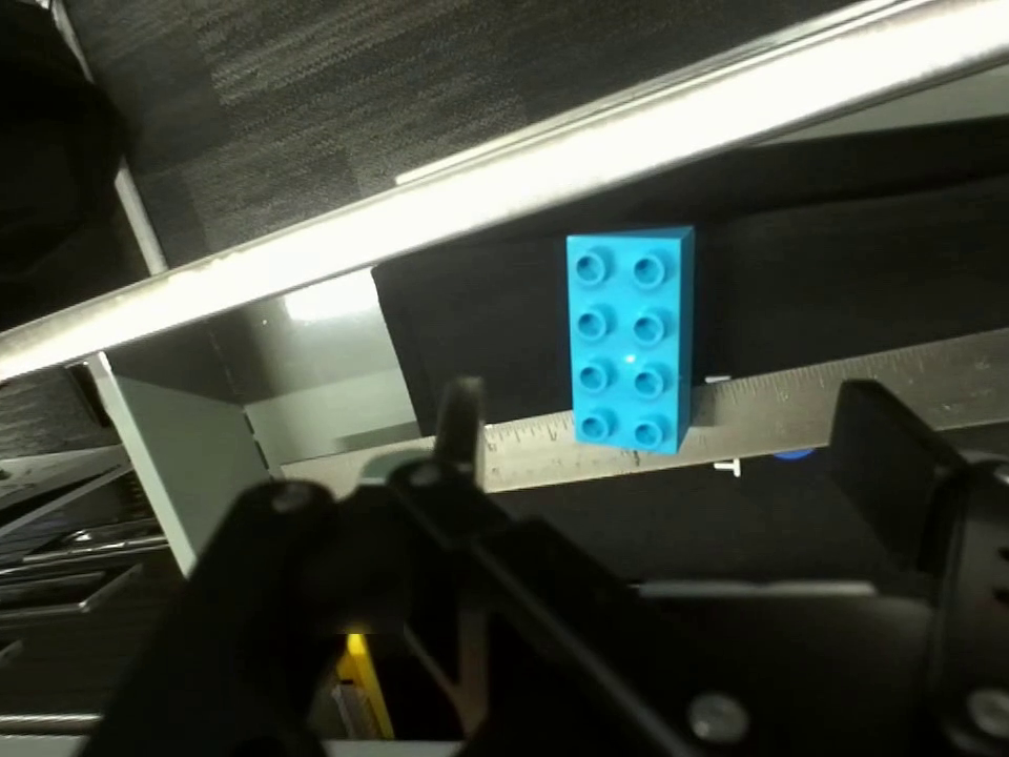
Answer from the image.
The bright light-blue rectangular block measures 1.4 inches across.
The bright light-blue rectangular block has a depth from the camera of 8.9 inches.
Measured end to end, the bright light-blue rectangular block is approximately 2.6 inches.
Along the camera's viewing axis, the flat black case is 9.2 inches out.
